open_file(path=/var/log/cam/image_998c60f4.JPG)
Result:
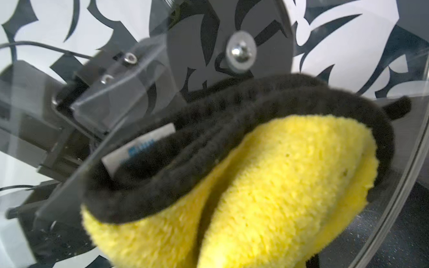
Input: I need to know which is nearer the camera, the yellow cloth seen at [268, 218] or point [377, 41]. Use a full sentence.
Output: Comparing the yellow cloth seen at [268, 218] with point [377, 41], the nearer to the camera is the yellow cloth seen at [268, 218].
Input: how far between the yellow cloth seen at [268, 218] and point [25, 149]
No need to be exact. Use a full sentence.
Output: The distance of the yellow cloth seen at [268, 218] from point [25, 149] is about 20 cm.
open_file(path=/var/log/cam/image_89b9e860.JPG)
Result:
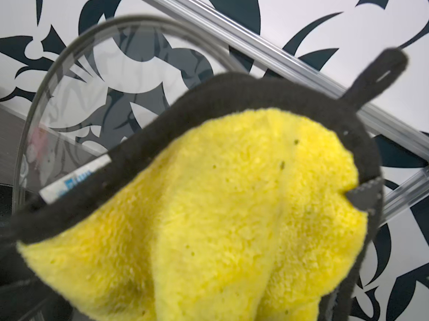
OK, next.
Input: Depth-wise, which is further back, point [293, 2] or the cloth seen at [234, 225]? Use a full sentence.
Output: Between point [293, 2] and the cloth seen at [234, 225], the more distant from the lens is point [293, 2].
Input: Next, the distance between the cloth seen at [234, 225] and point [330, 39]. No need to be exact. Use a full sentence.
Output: The straight-line distance between the cloth seen at [234, 225] and point [330, 39] is 48 cm.
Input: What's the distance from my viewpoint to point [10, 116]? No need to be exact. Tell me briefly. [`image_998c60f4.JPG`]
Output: In camera coordinates, point [10, 116] has a depth of 17 cm.
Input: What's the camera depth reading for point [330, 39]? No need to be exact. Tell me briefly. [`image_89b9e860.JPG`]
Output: Looking through the camera, point [330, 39] is about 45 cm away.
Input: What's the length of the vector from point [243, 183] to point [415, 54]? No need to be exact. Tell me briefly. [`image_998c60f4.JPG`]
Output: Going straight from point [243, 183] to point [415, 54] covers 49 cm.
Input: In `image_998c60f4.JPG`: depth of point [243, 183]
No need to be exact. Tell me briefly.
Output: The depth of point [243, 183] is 6 cm.
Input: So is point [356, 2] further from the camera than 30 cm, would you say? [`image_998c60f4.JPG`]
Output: yes
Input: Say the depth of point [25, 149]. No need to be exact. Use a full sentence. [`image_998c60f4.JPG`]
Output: By my estimate, point [25, 149] is 18 cm from the camera.
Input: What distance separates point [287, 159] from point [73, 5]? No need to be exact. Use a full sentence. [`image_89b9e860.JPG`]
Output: A string stretched from point [287, 159] to point [73, 5] would measure 59 cm.
